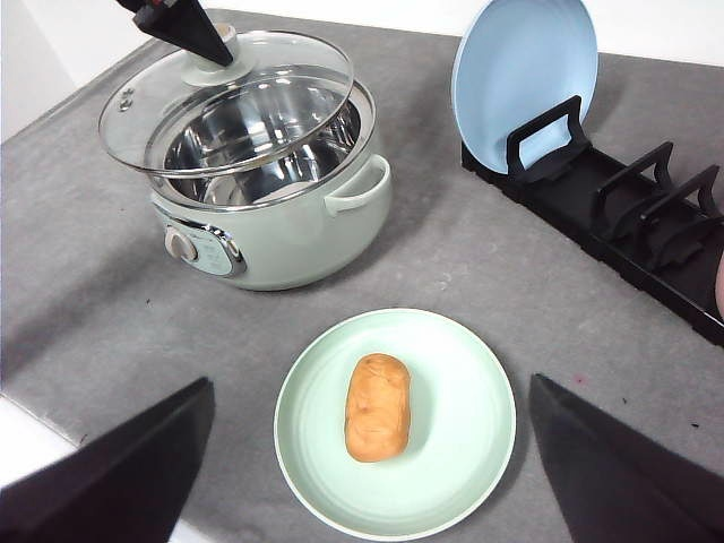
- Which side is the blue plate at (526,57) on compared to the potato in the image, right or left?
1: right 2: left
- 1
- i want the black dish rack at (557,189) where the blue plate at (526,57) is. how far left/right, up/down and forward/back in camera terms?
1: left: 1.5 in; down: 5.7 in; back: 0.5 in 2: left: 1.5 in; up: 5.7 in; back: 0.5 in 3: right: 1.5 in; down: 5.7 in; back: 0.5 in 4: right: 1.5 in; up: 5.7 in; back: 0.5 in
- 2
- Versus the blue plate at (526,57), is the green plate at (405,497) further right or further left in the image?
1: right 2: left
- 2
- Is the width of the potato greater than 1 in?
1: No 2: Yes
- 2
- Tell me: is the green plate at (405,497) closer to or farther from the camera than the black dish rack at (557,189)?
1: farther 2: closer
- 2
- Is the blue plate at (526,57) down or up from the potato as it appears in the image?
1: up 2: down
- 1
